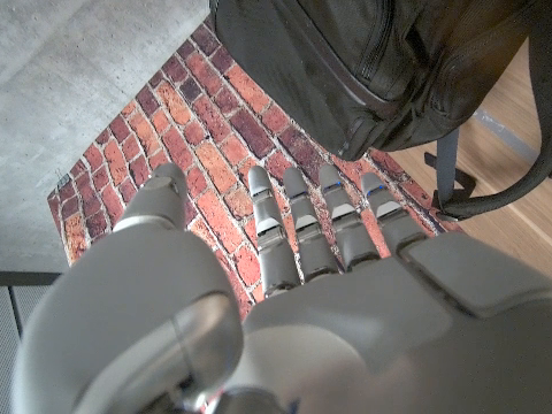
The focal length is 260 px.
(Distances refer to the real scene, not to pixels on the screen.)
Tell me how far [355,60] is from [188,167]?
0.623m

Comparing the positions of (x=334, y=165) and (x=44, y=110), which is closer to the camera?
(x=334, y=165)

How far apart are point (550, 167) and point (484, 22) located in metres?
0.158

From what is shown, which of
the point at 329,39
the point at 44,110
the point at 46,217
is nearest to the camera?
the point at 329,39

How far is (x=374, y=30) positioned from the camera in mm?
210

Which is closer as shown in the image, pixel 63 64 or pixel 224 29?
pixel 224 29

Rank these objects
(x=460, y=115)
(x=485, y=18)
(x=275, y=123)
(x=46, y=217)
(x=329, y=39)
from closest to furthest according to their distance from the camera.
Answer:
(x=485, y=18) < (x=460, y=115) < (x=329, y=39) < (x=275, y=123) < (x=46, y=217)

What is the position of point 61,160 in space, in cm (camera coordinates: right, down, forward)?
(-85.9, -17.1, 107.2)

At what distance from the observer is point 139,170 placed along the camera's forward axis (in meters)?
0.838

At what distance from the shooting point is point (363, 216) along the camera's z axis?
0.571 m

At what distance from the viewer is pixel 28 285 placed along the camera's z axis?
1329mm

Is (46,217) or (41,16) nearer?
(41,16)

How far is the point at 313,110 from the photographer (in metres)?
0.370

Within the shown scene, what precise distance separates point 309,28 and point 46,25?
3.023ft

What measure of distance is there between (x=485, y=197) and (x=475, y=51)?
0.598 ft

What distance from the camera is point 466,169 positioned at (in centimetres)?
39.8

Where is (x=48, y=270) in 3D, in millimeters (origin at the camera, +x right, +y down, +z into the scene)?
(-1234, 321, 1445)

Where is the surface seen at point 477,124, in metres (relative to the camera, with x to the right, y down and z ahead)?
(0.263, -0.098, 0.323)

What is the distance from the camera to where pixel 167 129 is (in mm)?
852

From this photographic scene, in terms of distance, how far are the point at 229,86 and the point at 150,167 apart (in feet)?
1.117

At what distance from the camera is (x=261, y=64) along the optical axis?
1.244 feet

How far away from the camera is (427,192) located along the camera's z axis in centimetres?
55.0

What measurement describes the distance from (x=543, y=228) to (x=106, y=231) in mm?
997
